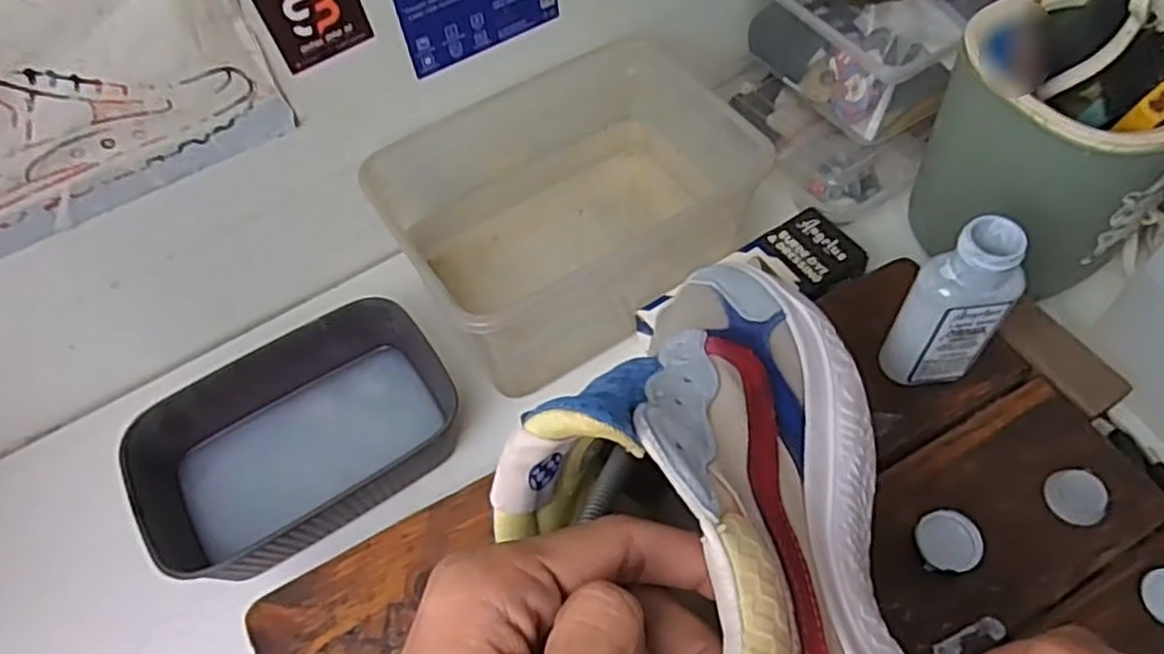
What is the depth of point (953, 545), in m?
0.358
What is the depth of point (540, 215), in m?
0.445
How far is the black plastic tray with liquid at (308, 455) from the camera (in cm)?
43.1
